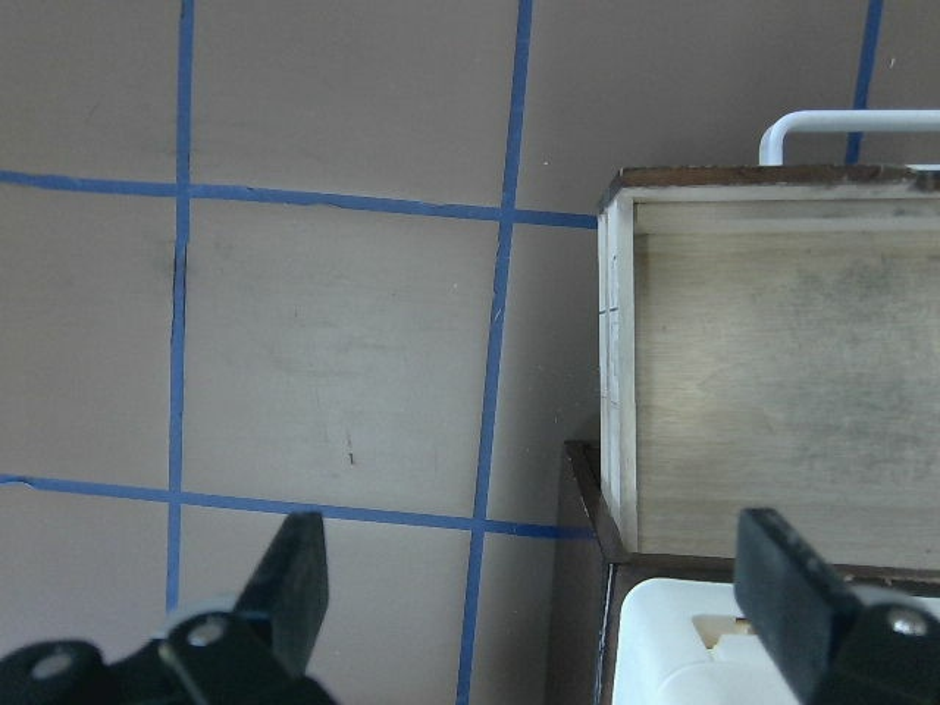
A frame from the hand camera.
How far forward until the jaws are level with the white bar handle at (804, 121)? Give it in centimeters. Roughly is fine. About 22 centimeters along the axis.
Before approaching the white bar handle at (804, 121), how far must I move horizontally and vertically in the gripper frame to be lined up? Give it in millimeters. It's 148 millimeters to the right and 114 millimeters up.
